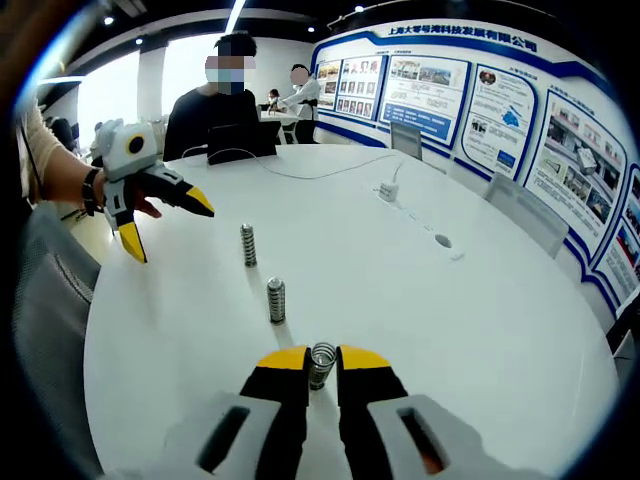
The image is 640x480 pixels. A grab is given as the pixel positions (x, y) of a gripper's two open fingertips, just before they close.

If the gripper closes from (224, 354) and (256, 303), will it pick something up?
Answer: No

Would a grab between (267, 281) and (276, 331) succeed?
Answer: Yes

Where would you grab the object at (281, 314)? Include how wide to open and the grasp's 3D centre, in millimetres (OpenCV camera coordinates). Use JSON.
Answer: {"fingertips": [[267, 326], [287, 285]], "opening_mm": 50, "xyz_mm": [-41, 51, 183]}

